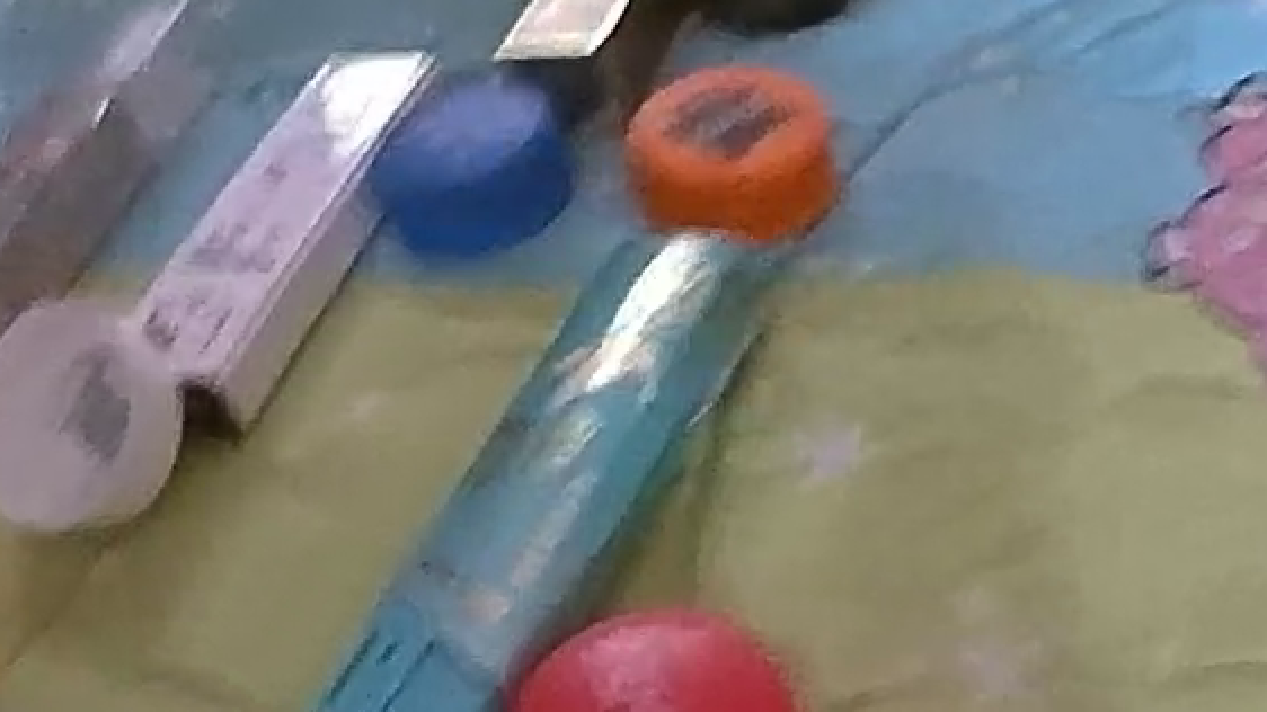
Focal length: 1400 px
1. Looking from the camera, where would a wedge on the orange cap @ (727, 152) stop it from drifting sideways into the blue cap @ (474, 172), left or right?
left
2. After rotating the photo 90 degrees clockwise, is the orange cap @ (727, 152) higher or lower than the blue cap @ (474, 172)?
lower
